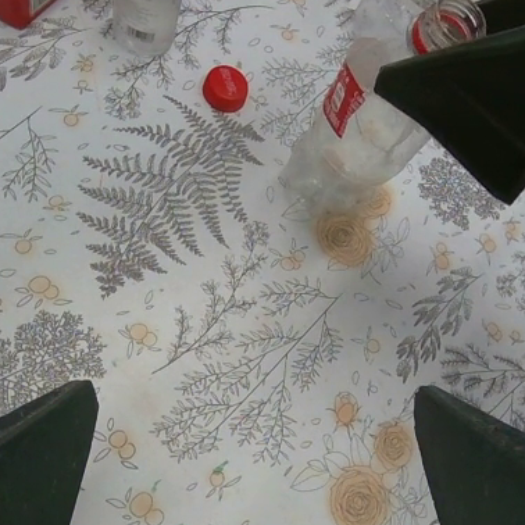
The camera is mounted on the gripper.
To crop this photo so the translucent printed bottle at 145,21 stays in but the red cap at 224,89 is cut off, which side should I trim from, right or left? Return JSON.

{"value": "right"}

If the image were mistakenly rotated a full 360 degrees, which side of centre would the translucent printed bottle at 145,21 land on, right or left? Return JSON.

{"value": "left"}

